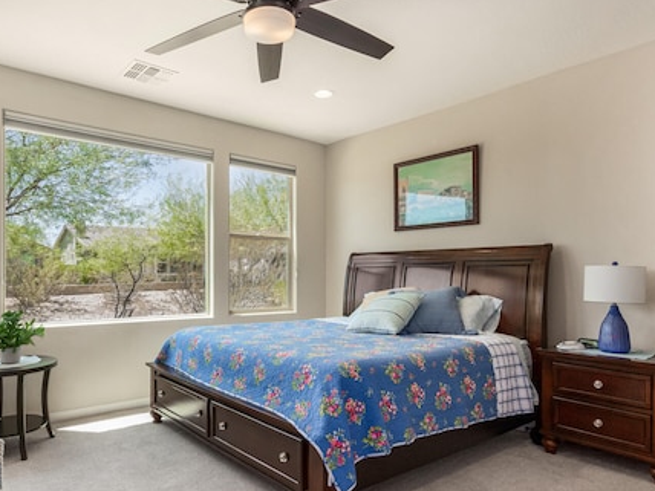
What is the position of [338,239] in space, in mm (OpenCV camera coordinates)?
(108, -62, 5557)

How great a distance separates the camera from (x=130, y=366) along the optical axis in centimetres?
393

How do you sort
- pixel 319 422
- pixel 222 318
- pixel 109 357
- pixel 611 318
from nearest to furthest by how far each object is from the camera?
1. pixel 319 422
2. pixel 611 318
3. pixel 109 357
4. pixel 222 318

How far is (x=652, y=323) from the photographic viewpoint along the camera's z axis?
11.1 ft

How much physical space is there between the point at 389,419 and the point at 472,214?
99.0 inches

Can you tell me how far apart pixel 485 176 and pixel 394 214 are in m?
1.00

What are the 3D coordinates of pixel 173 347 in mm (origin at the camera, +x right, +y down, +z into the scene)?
(-1195, 795, 3443)

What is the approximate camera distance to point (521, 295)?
3808 millimetres

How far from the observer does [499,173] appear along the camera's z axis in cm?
423

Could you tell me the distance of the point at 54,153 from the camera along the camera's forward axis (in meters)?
3.69

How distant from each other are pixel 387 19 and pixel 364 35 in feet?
1.56

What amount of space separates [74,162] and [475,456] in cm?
383

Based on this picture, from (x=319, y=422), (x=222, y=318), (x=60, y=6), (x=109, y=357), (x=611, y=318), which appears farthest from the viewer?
(x=222, y=318)

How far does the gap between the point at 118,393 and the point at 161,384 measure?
699 mm

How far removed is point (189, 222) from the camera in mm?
4524

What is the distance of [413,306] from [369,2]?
2088mm

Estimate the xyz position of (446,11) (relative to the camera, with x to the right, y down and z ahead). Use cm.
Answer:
(68, -138, 295)

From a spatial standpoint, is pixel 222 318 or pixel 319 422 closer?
pixel 319 422

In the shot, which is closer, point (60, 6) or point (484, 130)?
point (60, 6)

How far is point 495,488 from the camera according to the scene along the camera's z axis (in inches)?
105

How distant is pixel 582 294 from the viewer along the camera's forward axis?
12.2 feet

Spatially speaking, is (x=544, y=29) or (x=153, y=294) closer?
(x=544, y=29)

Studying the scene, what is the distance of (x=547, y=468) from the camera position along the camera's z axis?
2994mm
